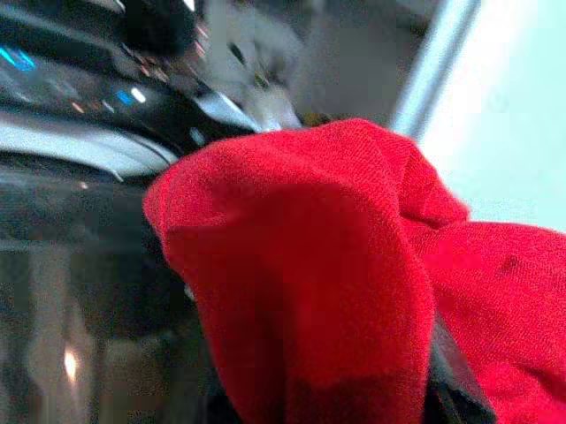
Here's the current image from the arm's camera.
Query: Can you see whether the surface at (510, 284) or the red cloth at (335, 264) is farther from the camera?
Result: The surface at (510, 284) is further.
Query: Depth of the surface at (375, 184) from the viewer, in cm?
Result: 6.2 cm, roughly.
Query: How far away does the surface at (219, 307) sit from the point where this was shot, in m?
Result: Around 0.063 m.
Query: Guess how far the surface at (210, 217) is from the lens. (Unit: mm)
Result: Approximately 67 mm.
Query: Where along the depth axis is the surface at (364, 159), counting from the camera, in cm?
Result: 6.5 cm, roughly.
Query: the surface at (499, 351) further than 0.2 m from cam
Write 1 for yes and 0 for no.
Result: 0
